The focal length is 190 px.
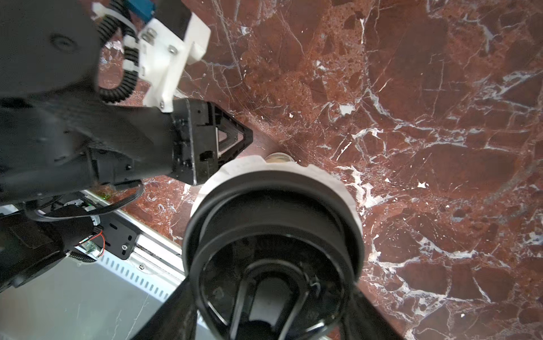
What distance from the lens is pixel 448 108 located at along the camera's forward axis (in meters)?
0.26

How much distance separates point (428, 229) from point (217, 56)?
403mm

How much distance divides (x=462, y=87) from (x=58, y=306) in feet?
2.71

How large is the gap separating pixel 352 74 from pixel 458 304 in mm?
403

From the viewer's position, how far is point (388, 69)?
0.25m

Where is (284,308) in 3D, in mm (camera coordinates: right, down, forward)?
(8, 53, 79)

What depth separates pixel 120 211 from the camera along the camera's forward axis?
349mm

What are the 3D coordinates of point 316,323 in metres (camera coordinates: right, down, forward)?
(0.022, 0.062, 0.083)

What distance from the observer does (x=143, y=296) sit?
0.39 meters

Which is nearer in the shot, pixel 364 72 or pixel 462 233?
pixel 364 72

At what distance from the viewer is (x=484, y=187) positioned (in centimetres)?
27.8

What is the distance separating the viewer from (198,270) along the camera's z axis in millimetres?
72

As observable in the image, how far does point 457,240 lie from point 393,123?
0.21m

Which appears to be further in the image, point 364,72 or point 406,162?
point 406,162

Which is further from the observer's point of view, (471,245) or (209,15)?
(471,245)

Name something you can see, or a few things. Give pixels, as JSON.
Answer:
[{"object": "black lid", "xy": [273, 212]}]

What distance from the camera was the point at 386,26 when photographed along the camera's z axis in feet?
0.80

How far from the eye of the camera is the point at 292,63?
0.865 feet
